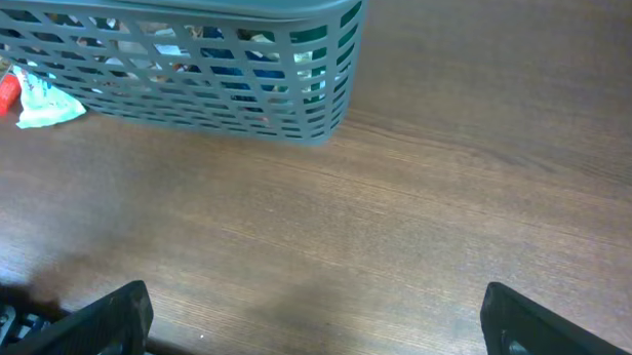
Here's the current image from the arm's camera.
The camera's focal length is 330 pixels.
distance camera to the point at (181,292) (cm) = 40.0
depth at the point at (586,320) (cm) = 35.5
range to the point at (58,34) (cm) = 25.8
